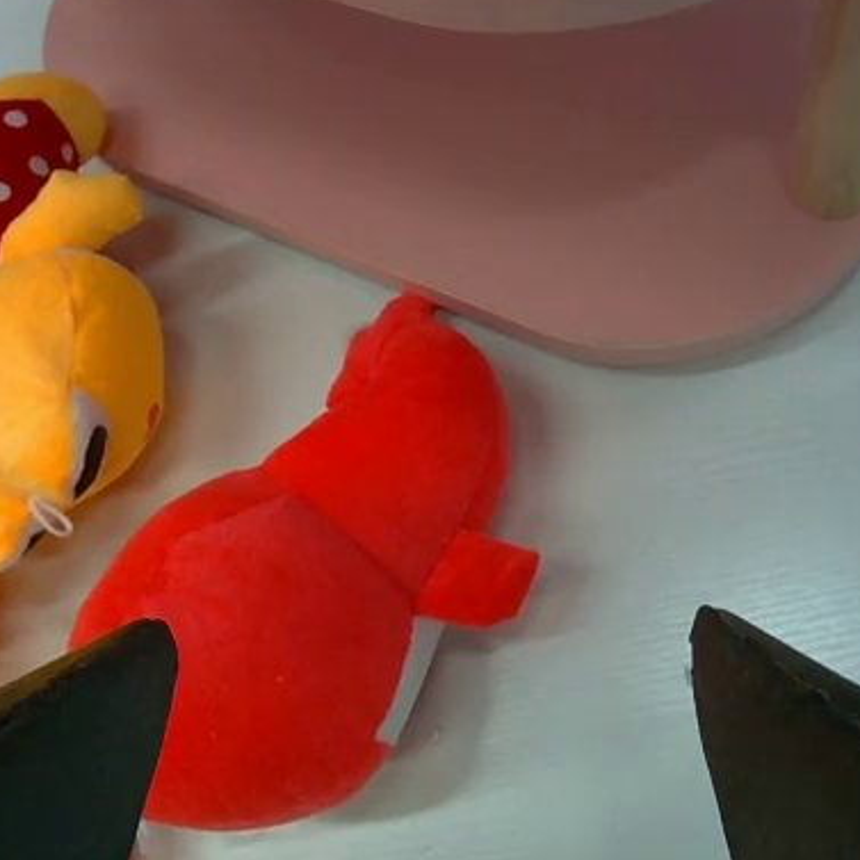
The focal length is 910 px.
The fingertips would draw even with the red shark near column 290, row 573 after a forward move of 7.7 centimetres.
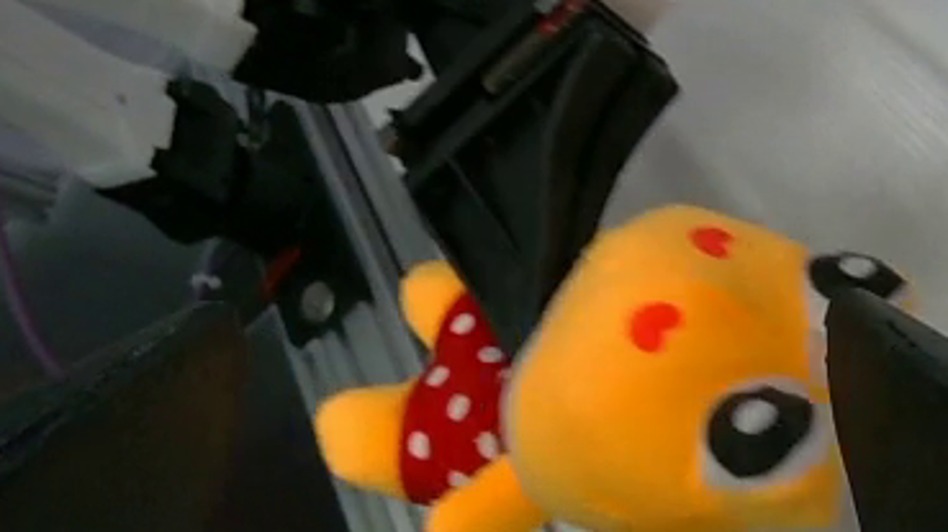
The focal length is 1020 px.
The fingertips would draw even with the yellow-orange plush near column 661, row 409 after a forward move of 4.6 centimetres.
